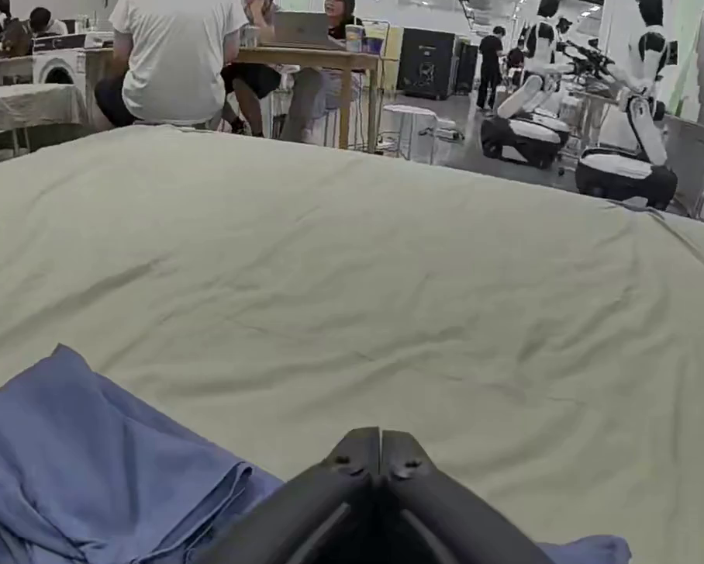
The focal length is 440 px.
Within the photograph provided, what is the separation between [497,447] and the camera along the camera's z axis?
312 mm

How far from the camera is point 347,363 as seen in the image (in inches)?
15.45

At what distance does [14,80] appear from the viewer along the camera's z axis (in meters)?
2.386

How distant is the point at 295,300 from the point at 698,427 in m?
0.431

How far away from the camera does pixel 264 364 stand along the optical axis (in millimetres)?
381

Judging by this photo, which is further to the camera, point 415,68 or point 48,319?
point 415,68

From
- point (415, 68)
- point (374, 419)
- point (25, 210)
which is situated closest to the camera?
point (374, 419)

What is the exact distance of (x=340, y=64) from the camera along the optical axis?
72.33 inches

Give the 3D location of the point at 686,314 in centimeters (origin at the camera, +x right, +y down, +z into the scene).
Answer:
(46.2, 5.7, 49.7)

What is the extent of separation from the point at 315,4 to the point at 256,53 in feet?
20.418

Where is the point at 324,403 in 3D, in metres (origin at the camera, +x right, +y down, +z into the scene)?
(-0.023, 0.097, 0.346)

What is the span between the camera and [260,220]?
0.668 metres

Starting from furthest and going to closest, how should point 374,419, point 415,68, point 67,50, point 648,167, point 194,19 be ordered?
point 415,68
point 648,167
point 67,50
point 194,19
point 374,419

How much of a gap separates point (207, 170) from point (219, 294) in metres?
0.517

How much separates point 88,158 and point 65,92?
125.2cm

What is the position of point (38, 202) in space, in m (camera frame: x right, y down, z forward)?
(-0.563, -0.126, 0.656)

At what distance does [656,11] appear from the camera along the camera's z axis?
203.7cm

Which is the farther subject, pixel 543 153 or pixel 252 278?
pixel 543 153

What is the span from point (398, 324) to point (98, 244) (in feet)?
1.358

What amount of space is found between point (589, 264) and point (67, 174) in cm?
102.7

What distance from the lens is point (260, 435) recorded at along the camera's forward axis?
1.015 feet

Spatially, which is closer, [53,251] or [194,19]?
[53,251]

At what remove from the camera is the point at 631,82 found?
2.182 meters
